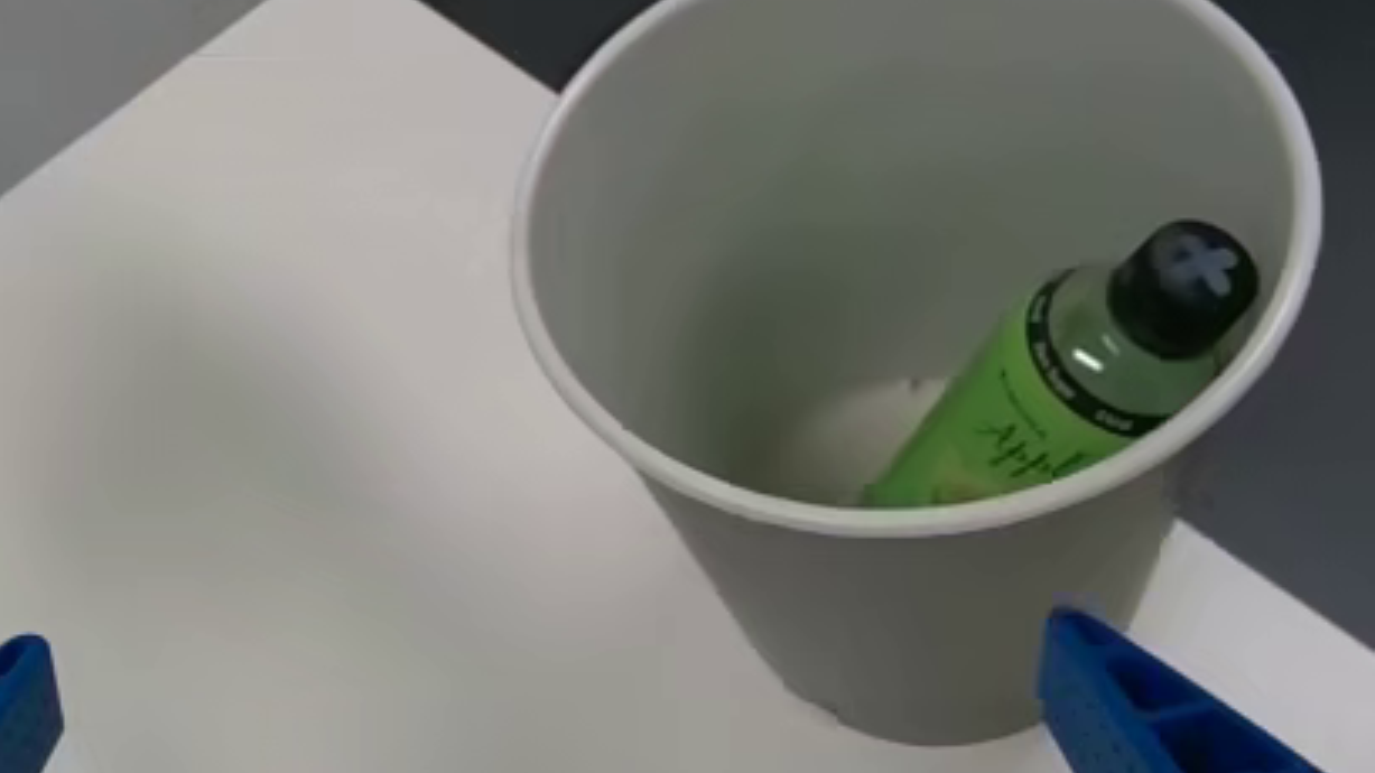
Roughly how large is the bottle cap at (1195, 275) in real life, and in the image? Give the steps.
Real span ≈ 3.4 cm
Edges: (1133, 338), (1233, 238)
Span in pixels = √((1233 − 1133)² + (338 − 238)²) = 141 px
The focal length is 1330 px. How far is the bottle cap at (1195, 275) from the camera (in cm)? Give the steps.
Distance from the camera = focal length × real span ÷ span in pixels = 1330 × 3.4 ÷ 141 = 32.1 cm
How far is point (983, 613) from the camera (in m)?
0.345
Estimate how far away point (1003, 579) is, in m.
0.322
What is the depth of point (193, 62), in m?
0.848
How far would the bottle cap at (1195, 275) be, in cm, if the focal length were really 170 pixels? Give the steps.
Distance from the camera = focal length × real span ÷ span in pixels = 170 × 3.4 ÷ 141 = 4.1 cm
